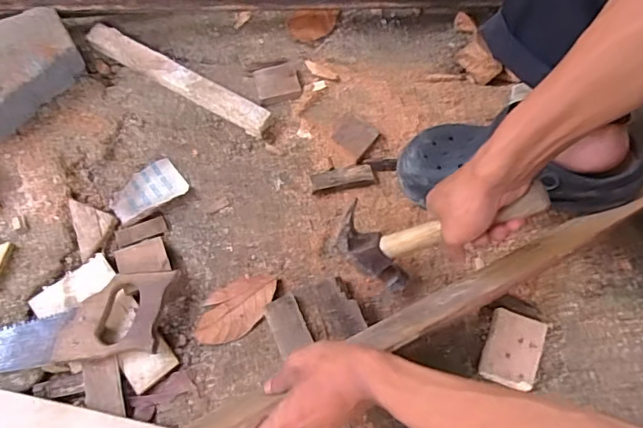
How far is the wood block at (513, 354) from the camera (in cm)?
57.6
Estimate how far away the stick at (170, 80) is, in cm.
71.9
